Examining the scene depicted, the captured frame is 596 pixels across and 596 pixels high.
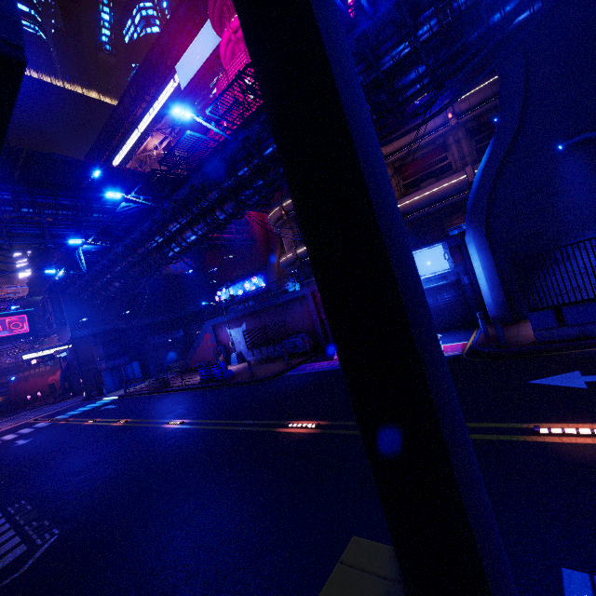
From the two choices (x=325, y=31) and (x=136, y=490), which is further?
(x=136, y=490)

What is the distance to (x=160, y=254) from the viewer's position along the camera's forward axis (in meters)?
24.4

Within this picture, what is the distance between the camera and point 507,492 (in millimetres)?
4316

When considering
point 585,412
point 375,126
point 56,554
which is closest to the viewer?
point 585,412

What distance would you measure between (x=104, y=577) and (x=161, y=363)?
1509 inches

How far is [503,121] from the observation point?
40.5ft

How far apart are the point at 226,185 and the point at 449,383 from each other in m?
18.6

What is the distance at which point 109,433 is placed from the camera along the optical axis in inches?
603

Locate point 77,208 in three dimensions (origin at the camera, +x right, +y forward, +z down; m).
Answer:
(-19.35, 26.19, -7.90)

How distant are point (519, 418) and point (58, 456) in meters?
17.9

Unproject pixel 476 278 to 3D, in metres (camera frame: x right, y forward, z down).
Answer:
(9.20, 15.37, -0.98)

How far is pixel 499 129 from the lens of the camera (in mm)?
12508

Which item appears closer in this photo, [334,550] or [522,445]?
[334,550]

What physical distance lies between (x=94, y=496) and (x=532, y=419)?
10971 mm

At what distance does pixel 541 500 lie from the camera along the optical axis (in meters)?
4.02

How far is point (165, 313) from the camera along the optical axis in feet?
142

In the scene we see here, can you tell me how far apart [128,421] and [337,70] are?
2047cm

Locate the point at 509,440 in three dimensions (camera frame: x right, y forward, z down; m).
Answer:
(3.90, 5.48, 2.61)

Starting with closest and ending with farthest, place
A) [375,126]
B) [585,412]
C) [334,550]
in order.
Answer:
[334,550], [585,412], [375,126]

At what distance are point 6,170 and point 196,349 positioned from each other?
20.6m

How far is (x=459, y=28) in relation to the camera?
34.9 feet

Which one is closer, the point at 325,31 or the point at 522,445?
the point at 325,31

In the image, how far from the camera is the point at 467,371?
953 cm
